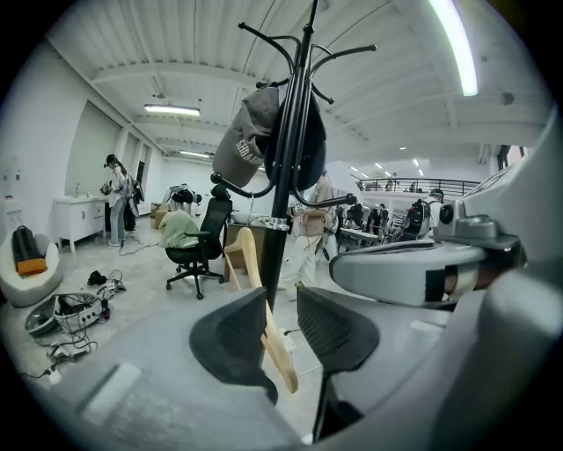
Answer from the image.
Q: What's the range from the camera to the point at 297,126 in metres?
A: 0.25 m
Q: Determine whether the point at 341,107 or the point at 181,258 is closer to the camera.
A: The point at 181,258
Q: Which one's further back, the point at 215,262 or the point at 201,164?
A: The point at 201,164
Q: What is the distance between the camera and the point at 360,284 in metres?
A: 0.08 m
